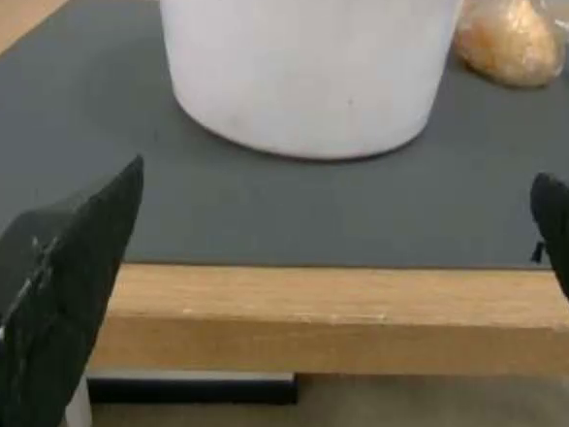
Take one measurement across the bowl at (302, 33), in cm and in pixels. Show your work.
True span ≈ 18.3 cm
Opposite edges: (161, 15), (447, 53)
Span in pixels = √((447 − 161)² + (53 − 15)²) = 289 px
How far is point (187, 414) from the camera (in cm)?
112.1
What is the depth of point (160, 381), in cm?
114.6
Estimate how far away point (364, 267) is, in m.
0.239
